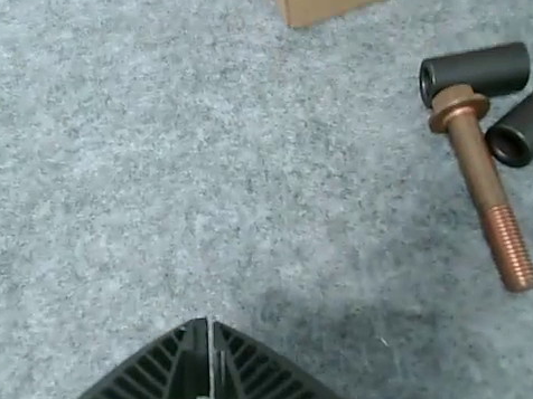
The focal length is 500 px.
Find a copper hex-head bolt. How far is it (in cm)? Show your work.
Position in the image: (458, 107)
Endpoints: (451, 86), (508, 289)
Apparent span = √((508 - 451)² + (289 - 86)²) = 211 px
Actual span ≈ 7.4 cm
Depth = focal length × actual span / apparent span = 500 × 7.4 / 211 = 17.5 cm
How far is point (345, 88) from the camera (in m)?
0.209
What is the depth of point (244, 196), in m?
0.194
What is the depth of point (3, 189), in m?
0.216
